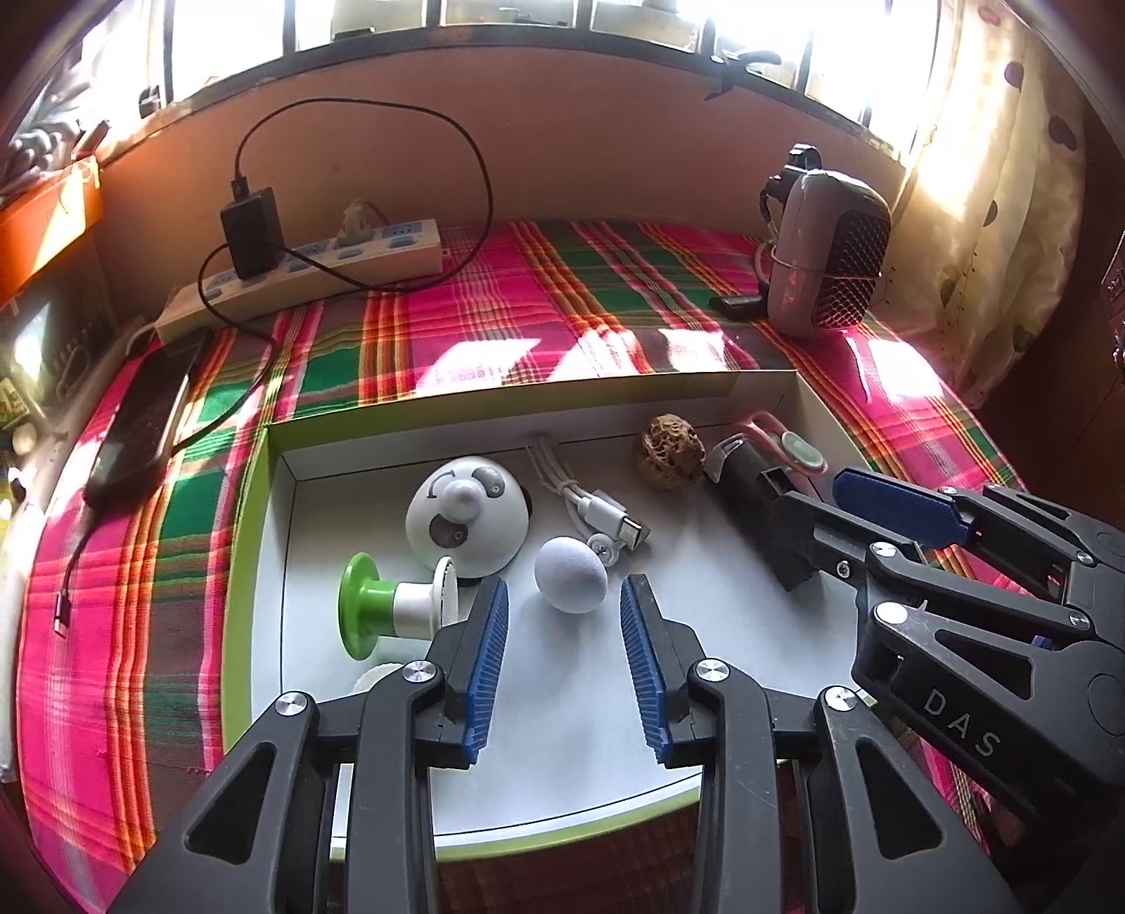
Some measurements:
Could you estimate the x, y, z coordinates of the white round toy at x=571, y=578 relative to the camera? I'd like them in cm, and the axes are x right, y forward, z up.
(0.3, 12.9, -3.1)
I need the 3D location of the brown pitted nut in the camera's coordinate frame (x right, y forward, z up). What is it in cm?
(4.0, 15.8, 1.1)
